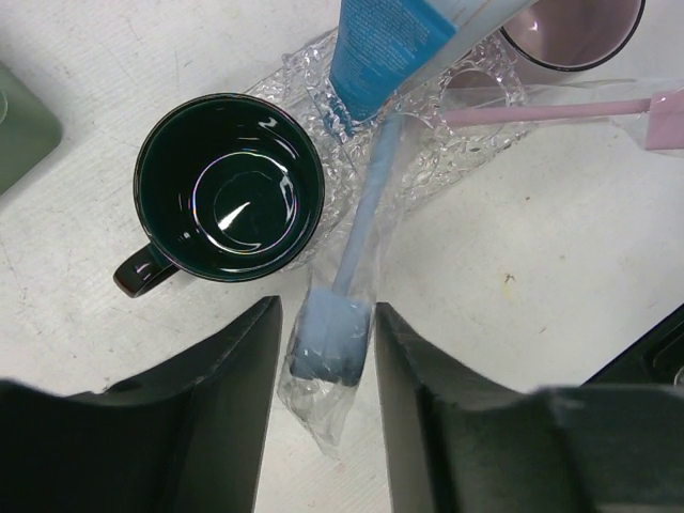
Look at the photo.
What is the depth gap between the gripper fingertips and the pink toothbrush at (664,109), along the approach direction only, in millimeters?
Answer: 64
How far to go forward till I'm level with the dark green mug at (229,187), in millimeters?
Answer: 126
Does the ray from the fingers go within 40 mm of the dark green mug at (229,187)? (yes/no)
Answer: No
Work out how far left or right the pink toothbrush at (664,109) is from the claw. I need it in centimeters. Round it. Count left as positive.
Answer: -13
